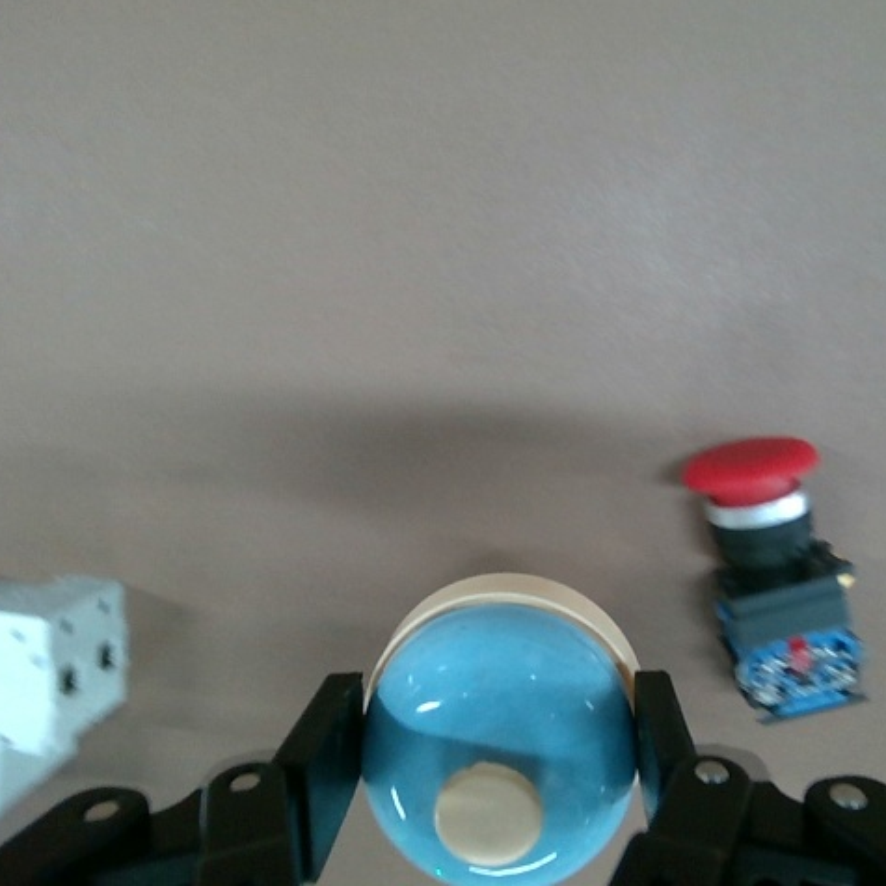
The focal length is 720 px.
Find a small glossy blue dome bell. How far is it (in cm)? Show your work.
Location: (499, 732)
Opposite edges: (365, 730), (631, 730)
Span in the image = 631 - 365 = 266 px
Real span ≈ 5.5 cm
Distance = focal length * real span / span in the image = 720 * 5.5 / 266 = 14.9 cm
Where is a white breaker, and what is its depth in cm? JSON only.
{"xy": [38, 657], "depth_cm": 20.9}
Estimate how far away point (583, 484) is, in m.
0.230
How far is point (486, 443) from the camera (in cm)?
23.0
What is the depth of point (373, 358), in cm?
22.8
